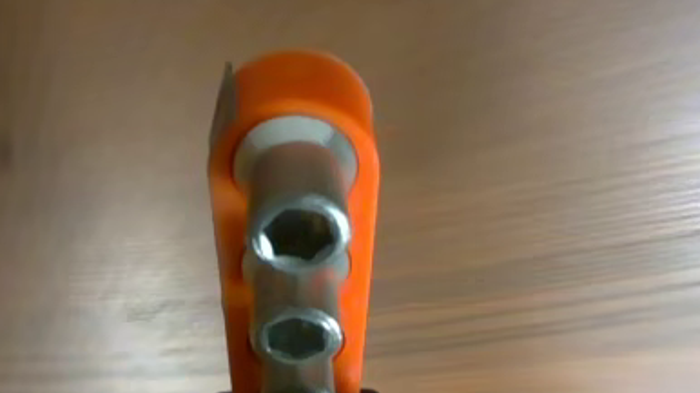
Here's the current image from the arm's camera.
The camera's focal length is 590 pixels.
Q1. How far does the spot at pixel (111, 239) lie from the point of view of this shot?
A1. ~16.1 cm

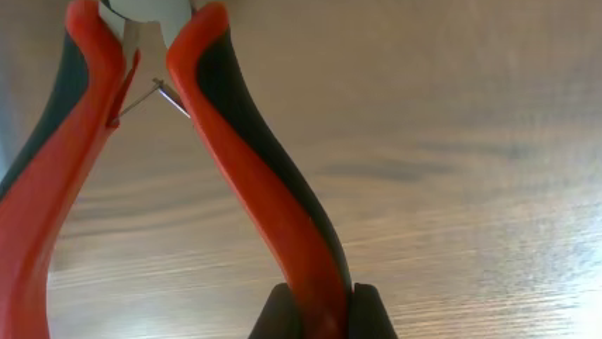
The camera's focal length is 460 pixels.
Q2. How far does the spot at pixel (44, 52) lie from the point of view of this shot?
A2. ~25.7 cm

